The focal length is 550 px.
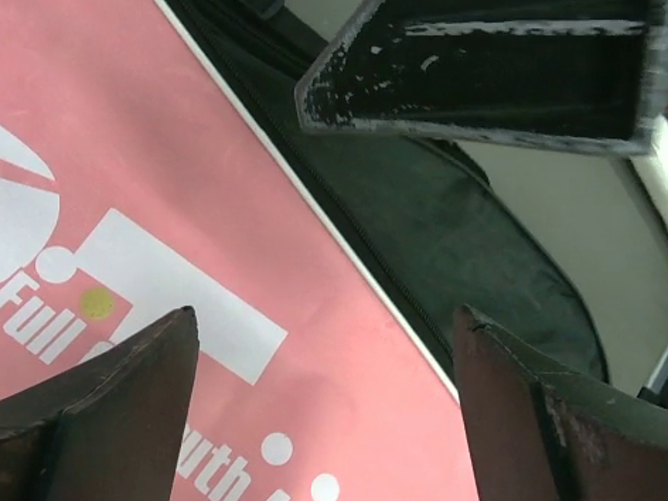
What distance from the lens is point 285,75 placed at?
0.777ft

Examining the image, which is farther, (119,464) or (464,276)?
(464,276)

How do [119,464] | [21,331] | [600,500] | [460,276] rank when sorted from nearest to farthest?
1. [600,500]
2. [119,464]
3. [21,331]
4. [460,276]

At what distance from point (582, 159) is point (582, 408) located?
27.1 centimetres

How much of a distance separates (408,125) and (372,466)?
0.483 ft

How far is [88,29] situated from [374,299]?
0.15m

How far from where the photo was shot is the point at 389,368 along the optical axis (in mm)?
231

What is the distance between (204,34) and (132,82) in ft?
0.12

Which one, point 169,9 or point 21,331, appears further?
point 169,9

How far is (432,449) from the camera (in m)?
0.23

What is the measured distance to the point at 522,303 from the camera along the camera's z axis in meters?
0.27

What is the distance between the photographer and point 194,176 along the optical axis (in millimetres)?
213

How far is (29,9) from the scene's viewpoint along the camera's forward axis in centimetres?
19.3

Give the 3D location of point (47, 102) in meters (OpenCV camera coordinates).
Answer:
(-0.103, -0.053, 0.194)

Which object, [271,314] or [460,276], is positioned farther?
[460,276]

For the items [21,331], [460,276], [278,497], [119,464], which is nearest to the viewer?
[119,464]

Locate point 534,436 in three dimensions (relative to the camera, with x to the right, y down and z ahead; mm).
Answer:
(32, 30, 90)

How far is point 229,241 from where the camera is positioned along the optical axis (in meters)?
0.22

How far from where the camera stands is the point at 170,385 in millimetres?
124

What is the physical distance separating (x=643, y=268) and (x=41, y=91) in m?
0.33

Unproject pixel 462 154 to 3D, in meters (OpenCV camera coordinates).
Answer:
(0.061, -0.046, 0.267)

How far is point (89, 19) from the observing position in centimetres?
20.0

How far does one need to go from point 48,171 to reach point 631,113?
0.590 feet
